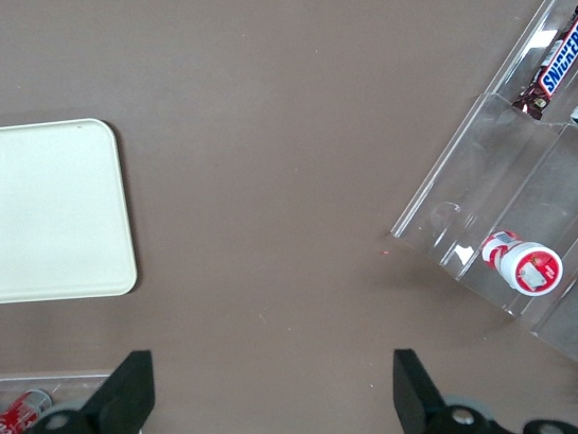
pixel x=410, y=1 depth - 0.535 metres
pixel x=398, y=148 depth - 0.572 metres
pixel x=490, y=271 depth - 0.576 metres
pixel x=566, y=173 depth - 0.554 metres
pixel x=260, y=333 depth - 0.642 metres
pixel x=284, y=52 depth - 0.561 metres
